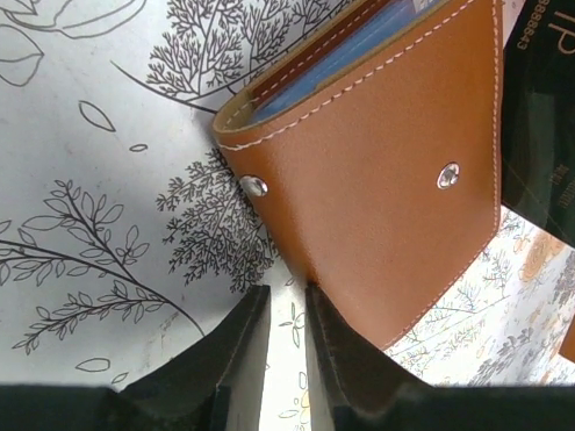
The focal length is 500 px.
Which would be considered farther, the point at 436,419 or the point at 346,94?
the point at 346,94

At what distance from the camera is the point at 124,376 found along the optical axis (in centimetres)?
12.6

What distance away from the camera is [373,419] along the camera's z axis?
0.137 ft

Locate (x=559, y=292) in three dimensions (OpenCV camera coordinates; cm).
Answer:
(22.6, 6.4, 40.9)

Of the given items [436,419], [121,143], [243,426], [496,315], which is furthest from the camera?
[496,315]

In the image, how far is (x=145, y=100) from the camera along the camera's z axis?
104 mm

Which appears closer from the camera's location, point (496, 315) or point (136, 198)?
point (136, 198)

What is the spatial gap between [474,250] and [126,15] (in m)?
0.14

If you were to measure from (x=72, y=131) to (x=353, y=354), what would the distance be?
6.7 cm

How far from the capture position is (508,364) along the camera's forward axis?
38.1 centimetres

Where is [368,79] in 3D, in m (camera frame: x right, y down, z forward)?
(0.018, -0.031, 0.114)

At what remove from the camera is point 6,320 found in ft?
0.33

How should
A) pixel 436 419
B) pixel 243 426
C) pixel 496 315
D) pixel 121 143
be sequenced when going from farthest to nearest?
pixel 496 315 > pixel 121 143 > pixel 243 426 > pixel 436 419

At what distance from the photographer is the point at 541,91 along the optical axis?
0.483 ft

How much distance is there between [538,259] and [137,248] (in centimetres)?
30.2

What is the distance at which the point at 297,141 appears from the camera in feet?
0.37

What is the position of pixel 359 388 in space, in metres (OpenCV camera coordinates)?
(0.011, 0.026, 0.073)

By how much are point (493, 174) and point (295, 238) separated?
0.252 ft

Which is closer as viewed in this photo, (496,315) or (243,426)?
(243,426)

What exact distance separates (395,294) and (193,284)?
0.07 meters

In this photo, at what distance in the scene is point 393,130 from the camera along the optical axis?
0.412ft

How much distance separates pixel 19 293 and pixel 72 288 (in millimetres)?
11

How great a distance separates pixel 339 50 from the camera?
125 mm
